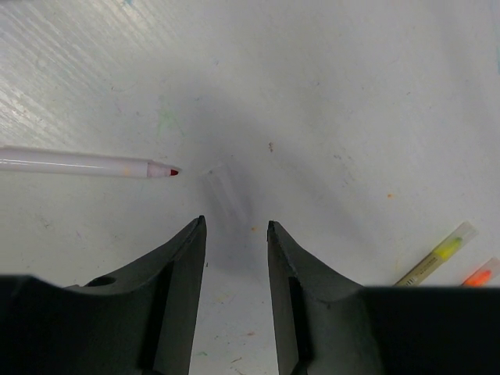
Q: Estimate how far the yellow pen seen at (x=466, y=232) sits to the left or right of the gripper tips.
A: Just about 198 millimetres right.
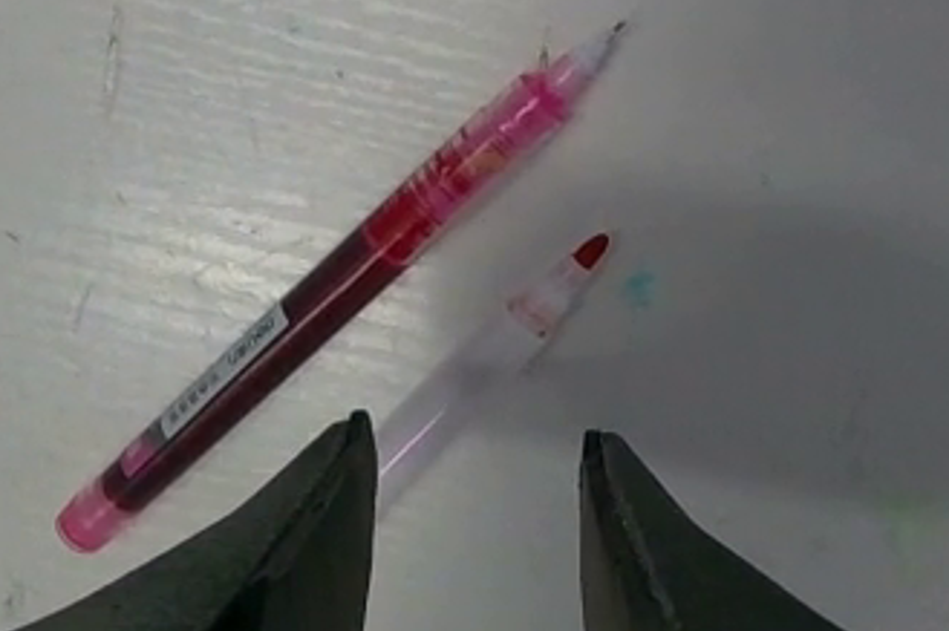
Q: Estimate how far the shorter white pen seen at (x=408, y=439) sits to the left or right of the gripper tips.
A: Just about 13 millimetres left.
